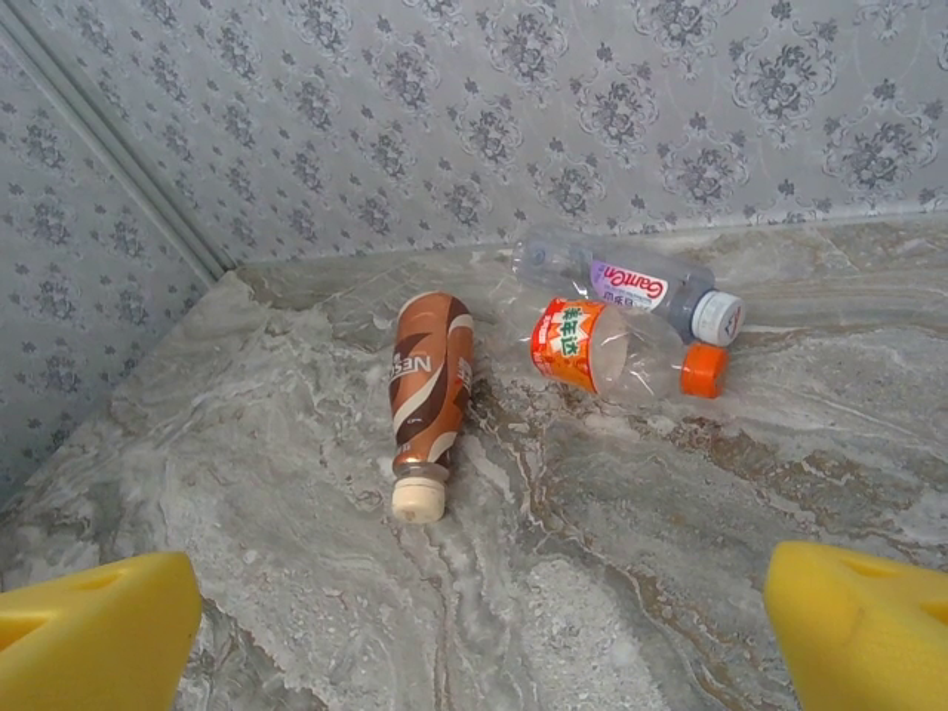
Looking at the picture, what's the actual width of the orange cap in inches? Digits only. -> 1.0
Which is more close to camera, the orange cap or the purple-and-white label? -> orange cap
